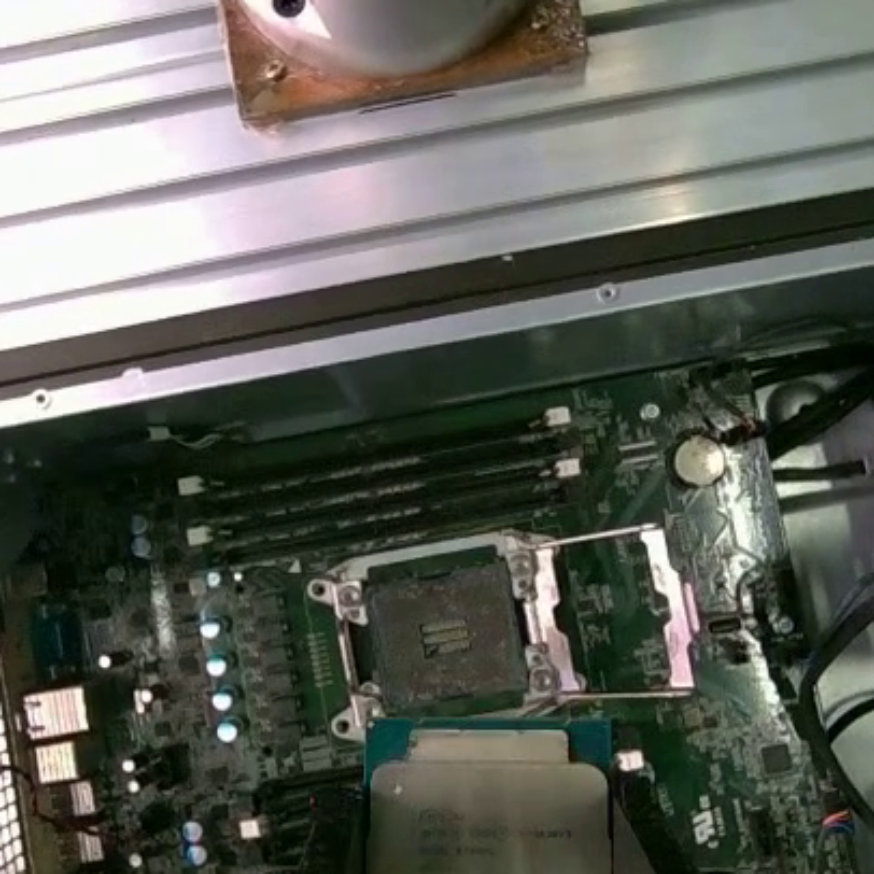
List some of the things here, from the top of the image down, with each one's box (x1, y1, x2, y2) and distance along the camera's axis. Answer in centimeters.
- black RAM slot: [209, 426, 562, 502], 34.8 cm
- black RAM slot: [198, 443, 562, 517], 34.9 cm
- black RAM slot: [209, 461, 551, 538], 34.8 cm
- black RAM slot: [213, 476, 555, 549], 34.8 cm
- black RAM slot: [213, 493, 551, 566], 34.6 cm
- metal CPU socket: [366, 560, 530, 715], 34.3 cm

